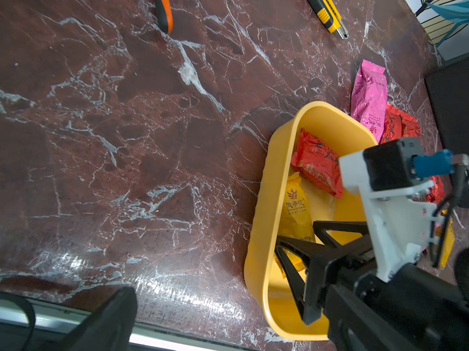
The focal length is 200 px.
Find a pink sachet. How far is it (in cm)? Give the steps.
Position in the image: (369, 95)
Endpoints: (351, 98), (386, 102)
Apparent size = √((386 − 351)² + (102 − 98)²) = 35 px
Physical size ≈ 6.0 cm
Depth = focal length × physical size ÷ apparent size = 200 × 6.0 ÷ 35 = 34.3 cm
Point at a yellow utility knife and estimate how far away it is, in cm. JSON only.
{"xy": [331, 18], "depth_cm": 32.4}
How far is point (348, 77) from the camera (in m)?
0.361
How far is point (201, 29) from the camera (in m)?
0.247
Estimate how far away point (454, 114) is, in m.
0.453
